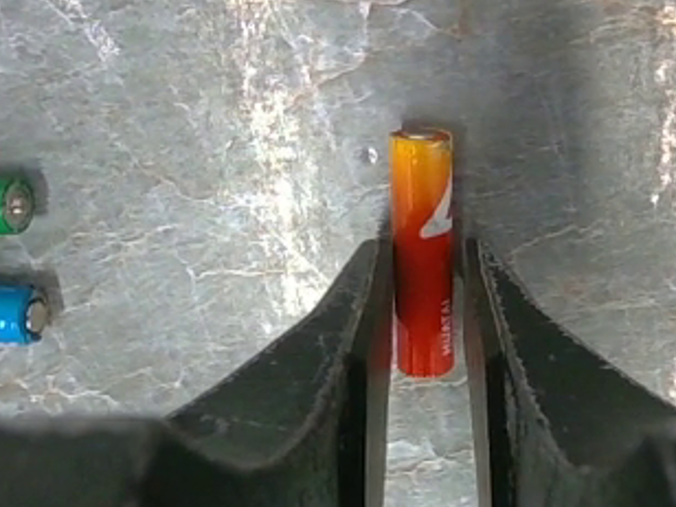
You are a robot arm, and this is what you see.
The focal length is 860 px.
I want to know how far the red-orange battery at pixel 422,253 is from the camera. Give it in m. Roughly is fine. 0.14 metres
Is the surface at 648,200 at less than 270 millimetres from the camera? yes
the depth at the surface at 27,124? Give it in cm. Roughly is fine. 16 centimetres
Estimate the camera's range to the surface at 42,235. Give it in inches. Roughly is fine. 7 inches
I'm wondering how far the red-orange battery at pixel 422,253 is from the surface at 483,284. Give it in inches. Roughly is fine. 1 inch
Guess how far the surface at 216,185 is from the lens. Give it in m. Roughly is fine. 0.16 metres
